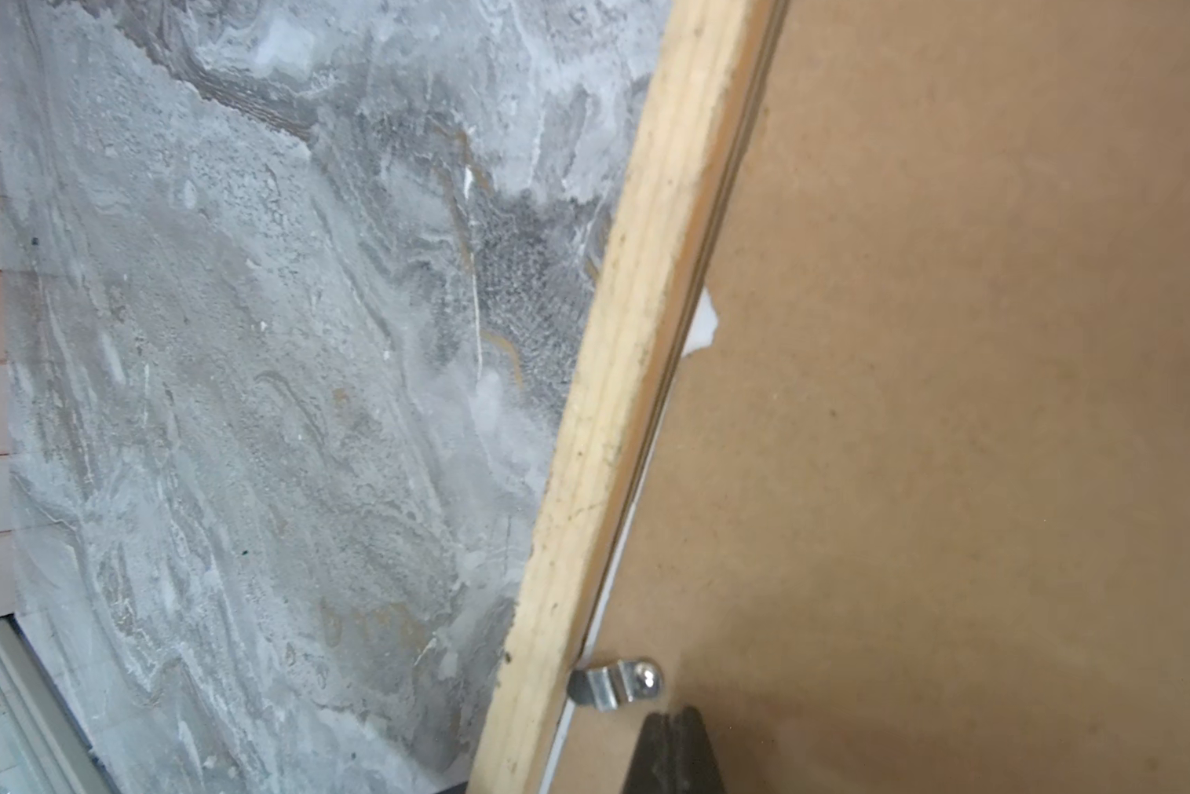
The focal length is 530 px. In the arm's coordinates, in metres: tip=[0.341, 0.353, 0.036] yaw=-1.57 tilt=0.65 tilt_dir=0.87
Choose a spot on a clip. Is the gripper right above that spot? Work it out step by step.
Clip: at (618, 684)
Spot straight below the gripper: (682, 721)
Offset right in the image: about -0.013 m
Offset up in the image: about 0.004 m
Image right, in the arm's axes = (cos(yaw), sin(yaw)) = (cos(-1.57), sin(-1.57)) = (0.001, -1.000)
Image up, in the arm's axes = (-sin(yaw), cos(yaw)) = (1.000, 0.001)
Move = offset right * image right + offset up * image up = -0.013 * (0.001, -1.000) + 0.004 * (1.000, 0.001) = (0.004, 0.013) m
Target = tip + move = (0.341, 0.353) + (0.004, 0.013) = (0.345, 0.366) m
Distance to move = sqrt(0.004^2 + 0.013^2) = 0.014 m
Lined up (within 0.02 m)? 0.014 < 0.02, so yes
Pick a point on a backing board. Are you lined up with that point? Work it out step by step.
Backing board: at (1093, 384)
Spot straight below the gripper: (682, 721)
Offset right in the image: about 0.060 m
Offset up in the image: about 0.058 m
Image right, in the arm's axes = (cos(yaw), sin(yaw)) = (cos(-1.57), sin(-1.57)) = (0.001, -1.000)
Image up, in the arm's axes = (-sin(yaw), cos(yaw)) = (1.000, 0.001)
Move = offset right * image right + offset up * image up = 0.060 * (0.001, -1.000) + 0.058 * (1.000, 0.001) = (0.058, -0.060) m
Target = tip + move = (0.341, 0.353) + (0.058, -0.060) = (0.399, 0.293) m
Distance to move = sqrt(0.058^2 + (-0.060)^2) = 0.083 m
Lined up (within 0.02 m)? 0.083 >= 0.02, so no
